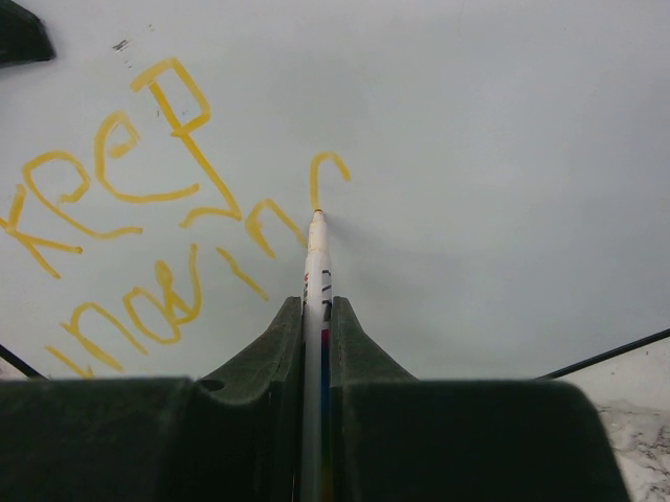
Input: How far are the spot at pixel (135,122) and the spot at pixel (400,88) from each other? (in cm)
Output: They're about 10.1 cm apart.
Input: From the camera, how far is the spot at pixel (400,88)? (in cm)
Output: Approximately 15.3 cm.
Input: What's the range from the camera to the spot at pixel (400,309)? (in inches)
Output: Its depth is about 8.3 in.
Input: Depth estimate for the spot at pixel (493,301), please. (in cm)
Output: Somewhere near 21.3 cm.
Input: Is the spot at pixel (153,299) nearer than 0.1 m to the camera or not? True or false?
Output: false
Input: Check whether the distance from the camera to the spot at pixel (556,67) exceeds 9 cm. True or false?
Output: true
